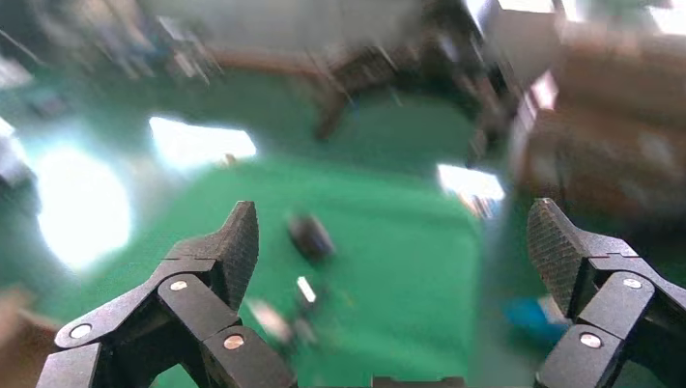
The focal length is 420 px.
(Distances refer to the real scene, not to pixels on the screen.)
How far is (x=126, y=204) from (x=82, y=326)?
0.542m

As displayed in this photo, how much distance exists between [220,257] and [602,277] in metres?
0.106

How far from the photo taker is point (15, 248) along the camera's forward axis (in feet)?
1.762

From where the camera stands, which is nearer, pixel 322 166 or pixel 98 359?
pixel 98 359

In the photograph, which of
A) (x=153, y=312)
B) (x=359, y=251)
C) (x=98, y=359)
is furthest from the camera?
(x=359, y=251)

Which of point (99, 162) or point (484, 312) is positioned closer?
point (484, 312)

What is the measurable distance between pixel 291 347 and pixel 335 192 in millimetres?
227

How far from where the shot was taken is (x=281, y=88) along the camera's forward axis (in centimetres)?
76.6

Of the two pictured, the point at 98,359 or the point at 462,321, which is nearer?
the point at 98,359

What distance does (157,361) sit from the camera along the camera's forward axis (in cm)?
10.5

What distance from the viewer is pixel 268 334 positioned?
18.16 inches

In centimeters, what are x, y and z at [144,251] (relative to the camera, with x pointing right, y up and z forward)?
(-24.4, -7.1, 53.4)

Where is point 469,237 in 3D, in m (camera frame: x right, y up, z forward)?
(0.167, -0.058, 0.546)

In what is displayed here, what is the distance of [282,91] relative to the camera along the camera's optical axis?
760 millimetres

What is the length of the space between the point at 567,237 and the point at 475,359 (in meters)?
0.367

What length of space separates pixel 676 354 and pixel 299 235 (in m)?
0.463

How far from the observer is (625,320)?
0.287ft

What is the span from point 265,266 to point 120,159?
0.988 ft

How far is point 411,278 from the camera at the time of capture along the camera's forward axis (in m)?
0.508

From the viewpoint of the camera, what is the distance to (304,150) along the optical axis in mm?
658

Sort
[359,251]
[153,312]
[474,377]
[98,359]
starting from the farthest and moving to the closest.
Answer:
[359,251] > [474,377] > [153,312] > [98,359]

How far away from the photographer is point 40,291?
498mm

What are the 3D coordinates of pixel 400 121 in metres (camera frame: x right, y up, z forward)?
(0.098, 0.123, 0.705)
